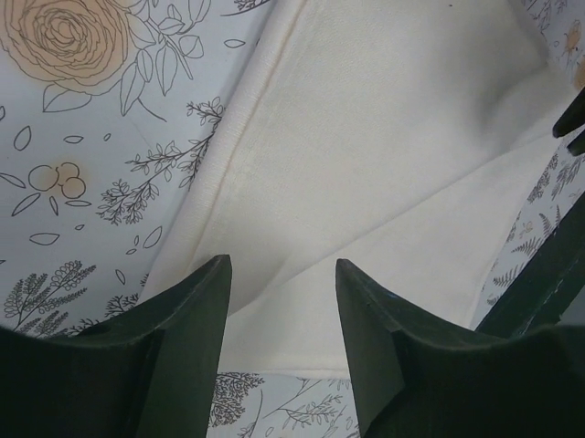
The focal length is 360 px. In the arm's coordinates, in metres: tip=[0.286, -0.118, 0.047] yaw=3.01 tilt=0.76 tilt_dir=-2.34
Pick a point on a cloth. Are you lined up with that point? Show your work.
Cloth: at (375, 146)
Where the gripper would land if lowered straight down: (251, 243)
Gap right in the image ≈ 0.074 m
Gap up in the image ≈ 0.043 m
Image right, in the arm's axes = (cos(yaw), sin(yaw)) = (cos(3.01), sin(3.01)) = (-0.991, 0.131)
Image up, in the arm's axes = (-sin(yaw), cos(yaw)) = (-0.131, -0.991)
Move = gap right * image right + gap up * image up = 0.074 * (-0.991, 0.131) + 0.043 * (-0.131, -0.991) = (-0.079, -0.033) m
Goal = tip + move = (0.286, -0.118) + (-0.079, -0.033) = (0.207, -0.151) m
Length of the move = sqrt((-0.079)^2 + (-0.033)^2) = 0.086 m
Lined up (within 0.02 m)? 0.086 >= 0.02, so no
